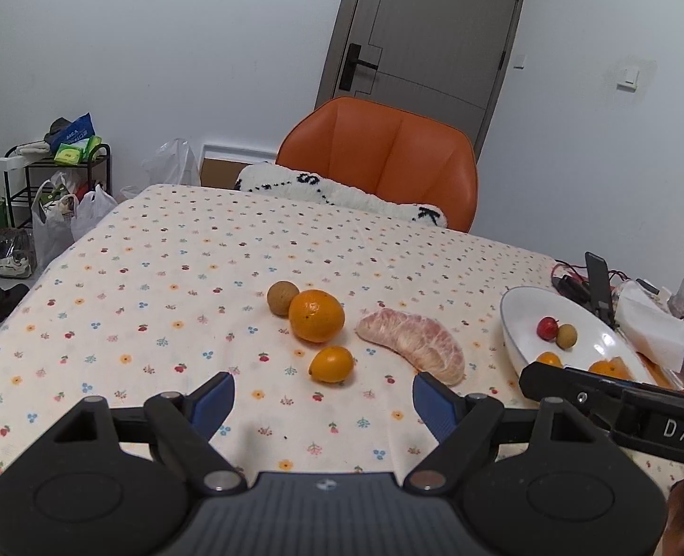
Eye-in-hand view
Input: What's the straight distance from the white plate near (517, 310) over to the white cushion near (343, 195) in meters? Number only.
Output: 0.510
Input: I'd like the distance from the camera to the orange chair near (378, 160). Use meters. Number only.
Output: 0.828
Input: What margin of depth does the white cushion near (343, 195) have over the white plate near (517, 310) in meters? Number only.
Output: 0.433
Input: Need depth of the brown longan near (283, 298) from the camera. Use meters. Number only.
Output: 0.259
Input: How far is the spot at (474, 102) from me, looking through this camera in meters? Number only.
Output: 1.559
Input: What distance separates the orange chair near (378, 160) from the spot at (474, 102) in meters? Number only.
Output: 1.129
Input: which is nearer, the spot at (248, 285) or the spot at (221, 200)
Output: spot at (248, 285)
